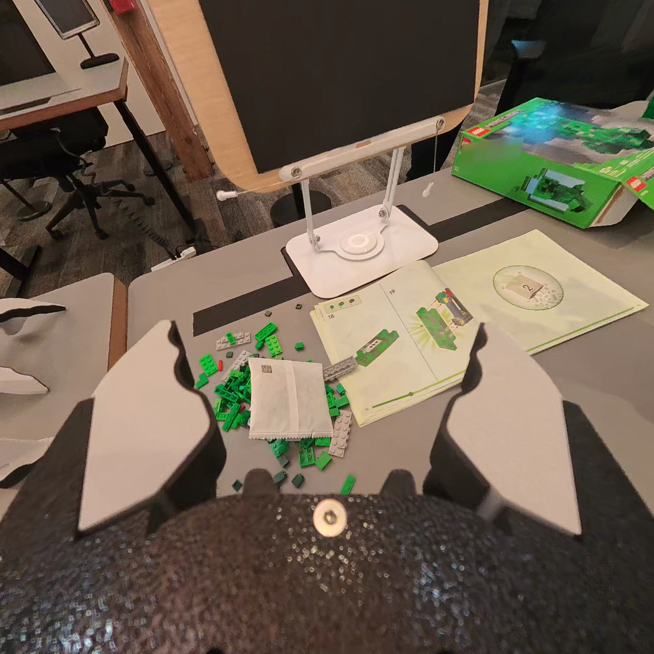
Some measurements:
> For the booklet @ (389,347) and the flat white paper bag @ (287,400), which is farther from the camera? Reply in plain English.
The booklet, it's more distant.
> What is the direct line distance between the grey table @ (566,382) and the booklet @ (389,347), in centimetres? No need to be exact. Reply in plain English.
About 19 centimeters, straight-line.
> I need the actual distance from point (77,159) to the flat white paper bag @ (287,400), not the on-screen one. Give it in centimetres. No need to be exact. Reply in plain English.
It's about 233 centimeters.
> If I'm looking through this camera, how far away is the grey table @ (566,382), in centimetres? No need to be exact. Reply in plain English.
It's about 30 centimeters away.
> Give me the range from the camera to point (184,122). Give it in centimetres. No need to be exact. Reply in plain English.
It's 186 centimeters away.
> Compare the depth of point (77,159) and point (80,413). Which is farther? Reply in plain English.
Looks like point (77,159).
